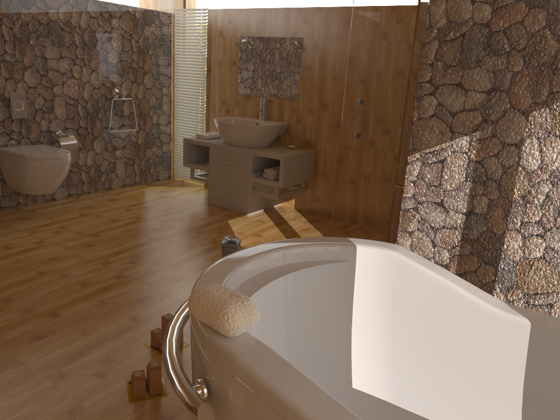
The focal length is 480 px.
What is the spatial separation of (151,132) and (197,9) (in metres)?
1.30

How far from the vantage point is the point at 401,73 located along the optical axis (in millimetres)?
3243

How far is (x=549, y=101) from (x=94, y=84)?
3.66 meters

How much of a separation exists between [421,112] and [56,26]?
3.11 meters

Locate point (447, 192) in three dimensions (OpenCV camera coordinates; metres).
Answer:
(0.85, -0.09, 2.45)

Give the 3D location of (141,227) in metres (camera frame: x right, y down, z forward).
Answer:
(-1.06, 0.14, 3.73)

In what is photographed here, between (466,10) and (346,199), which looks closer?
(466,10)

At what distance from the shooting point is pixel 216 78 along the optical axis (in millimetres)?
4769

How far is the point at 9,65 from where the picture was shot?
3.71 metres

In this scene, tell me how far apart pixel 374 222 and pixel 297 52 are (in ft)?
5.55

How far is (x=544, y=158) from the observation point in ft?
7.14

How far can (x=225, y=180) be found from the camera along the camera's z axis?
4297mm

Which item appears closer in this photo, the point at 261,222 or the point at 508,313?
the point at 508,313

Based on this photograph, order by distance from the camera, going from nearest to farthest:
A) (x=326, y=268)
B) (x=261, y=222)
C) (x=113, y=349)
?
(x=326, y=268) < (x=113, y=349) < (x=261, y=222)

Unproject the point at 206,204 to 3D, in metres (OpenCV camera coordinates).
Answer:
(-0.68, -0.05, 4.46)

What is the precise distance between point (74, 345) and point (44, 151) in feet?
6.92

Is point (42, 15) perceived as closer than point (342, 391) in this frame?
No

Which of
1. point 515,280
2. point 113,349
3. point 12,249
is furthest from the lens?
point 12,249

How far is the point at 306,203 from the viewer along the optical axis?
4.45m

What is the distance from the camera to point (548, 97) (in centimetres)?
212

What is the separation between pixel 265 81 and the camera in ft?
14.6

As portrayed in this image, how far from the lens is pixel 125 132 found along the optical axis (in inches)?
186

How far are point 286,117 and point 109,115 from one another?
166cm
